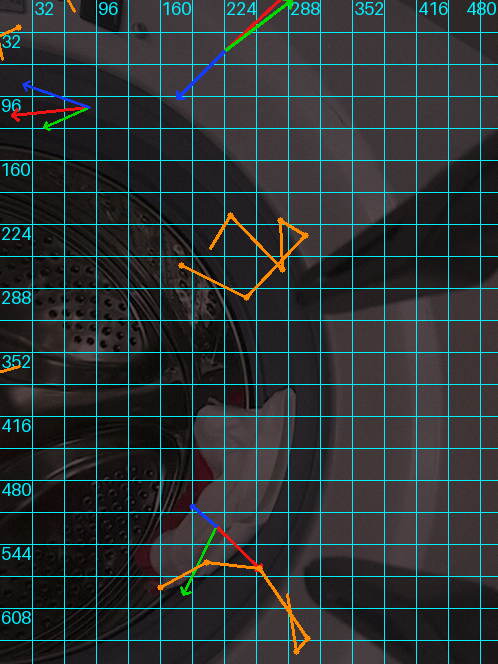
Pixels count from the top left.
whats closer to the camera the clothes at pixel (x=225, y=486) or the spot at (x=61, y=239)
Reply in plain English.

The clothes at pixel (x=225, y=486) is closer.

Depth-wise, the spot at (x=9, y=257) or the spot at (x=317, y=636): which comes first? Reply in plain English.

The spot at (x=317, y=636) is nearer.

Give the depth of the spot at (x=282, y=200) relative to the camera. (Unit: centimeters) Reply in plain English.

39.0cm or so.

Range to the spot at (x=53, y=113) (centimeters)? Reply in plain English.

The depth is 32.1cm.

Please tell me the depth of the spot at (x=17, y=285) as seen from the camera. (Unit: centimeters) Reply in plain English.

Estimated at 56.1cm.

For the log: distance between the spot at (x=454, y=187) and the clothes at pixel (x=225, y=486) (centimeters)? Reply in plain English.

That's roughly 32.8cm.

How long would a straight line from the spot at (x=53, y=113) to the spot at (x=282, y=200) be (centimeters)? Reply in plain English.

It's about 13.7cm.

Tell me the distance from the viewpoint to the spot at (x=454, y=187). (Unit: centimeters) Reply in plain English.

The spot at (x=454, y=187) sits about 7.5cm away.

